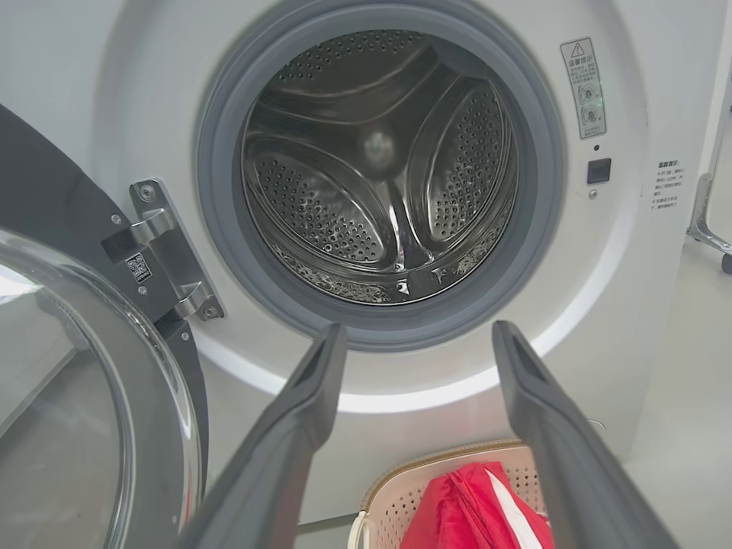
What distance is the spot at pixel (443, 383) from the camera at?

44.2 cm

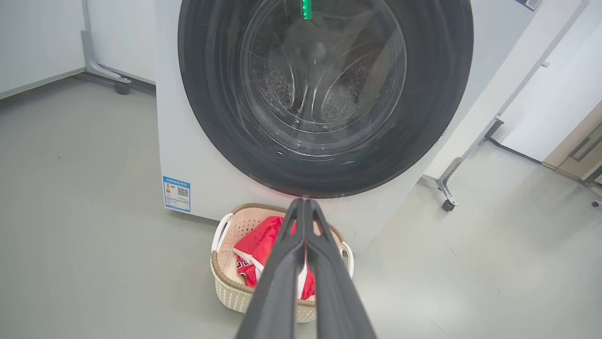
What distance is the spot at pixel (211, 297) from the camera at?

47.7 cm

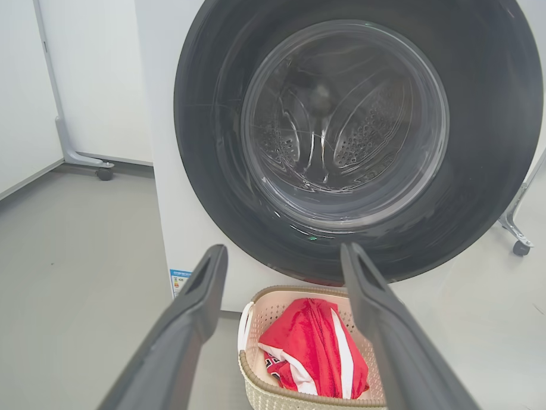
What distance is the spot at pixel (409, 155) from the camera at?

46.4 cm

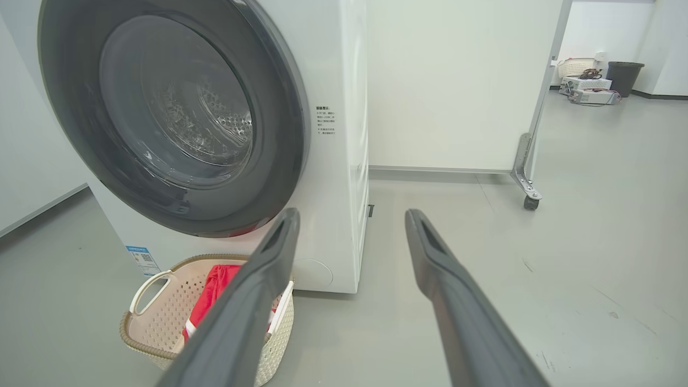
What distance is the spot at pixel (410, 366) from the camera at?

50.8 cm

